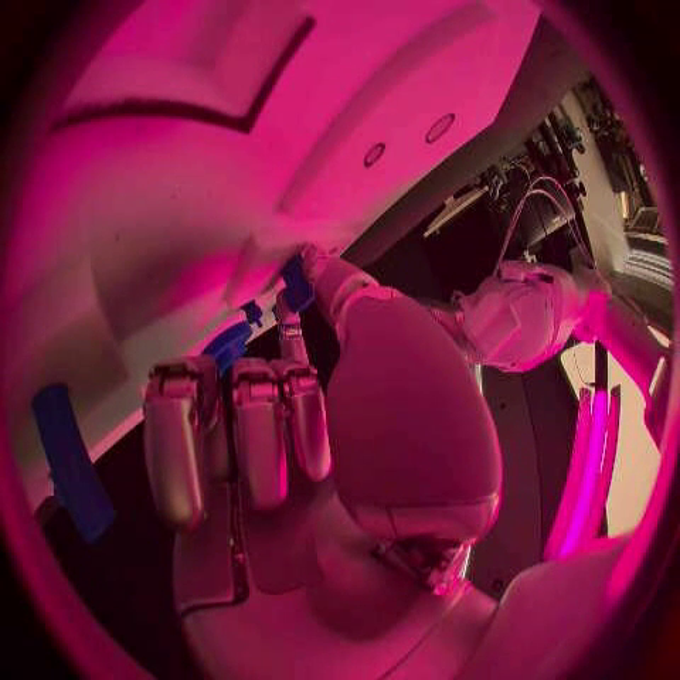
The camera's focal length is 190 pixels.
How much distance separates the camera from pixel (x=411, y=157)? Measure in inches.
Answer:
3.6 inches
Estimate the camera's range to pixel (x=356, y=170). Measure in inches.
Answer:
3.1 inches
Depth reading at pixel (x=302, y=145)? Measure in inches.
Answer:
2.1 inches
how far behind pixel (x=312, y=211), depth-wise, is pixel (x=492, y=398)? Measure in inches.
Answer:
66.7 inches
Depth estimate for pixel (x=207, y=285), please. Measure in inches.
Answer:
3.6 inches
